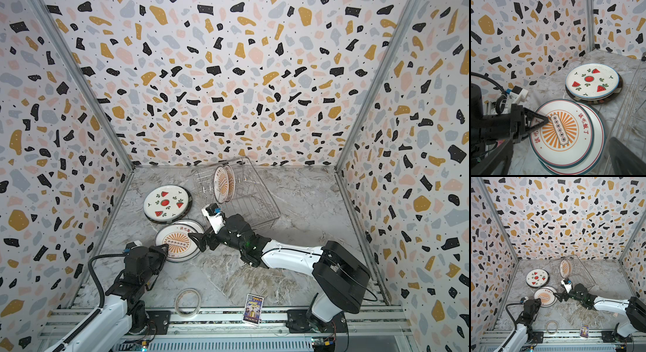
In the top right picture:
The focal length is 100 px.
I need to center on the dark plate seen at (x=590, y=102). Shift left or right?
Right!
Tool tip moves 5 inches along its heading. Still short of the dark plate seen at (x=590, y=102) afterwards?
yes
